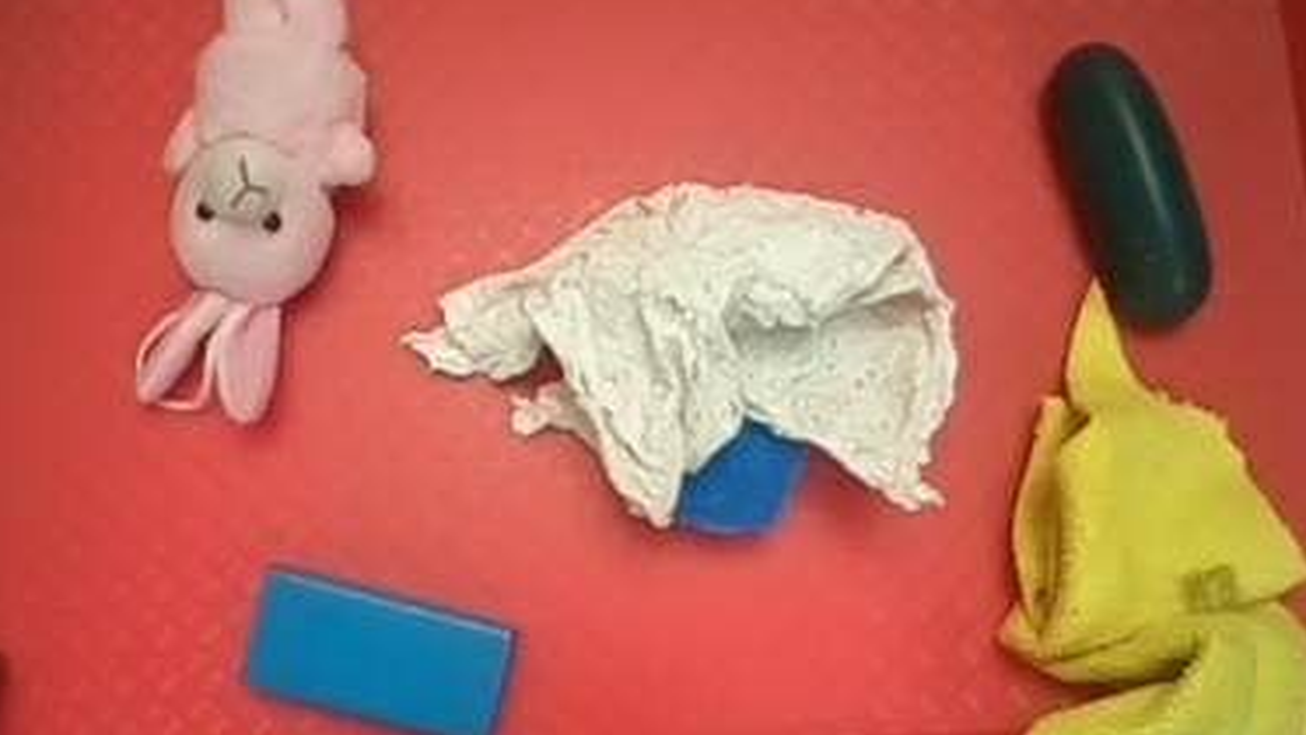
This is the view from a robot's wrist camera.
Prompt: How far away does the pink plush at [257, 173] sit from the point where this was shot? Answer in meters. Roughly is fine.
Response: 0.26

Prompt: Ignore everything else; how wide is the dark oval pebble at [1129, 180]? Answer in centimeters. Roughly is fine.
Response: 3

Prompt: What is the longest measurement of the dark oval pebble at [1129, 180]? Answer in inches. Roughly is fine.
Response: 3

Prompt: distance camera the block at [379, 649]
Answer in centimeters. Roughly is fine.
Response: 27

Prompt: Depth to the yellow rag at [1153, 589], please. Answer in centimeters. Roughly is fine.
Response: 27

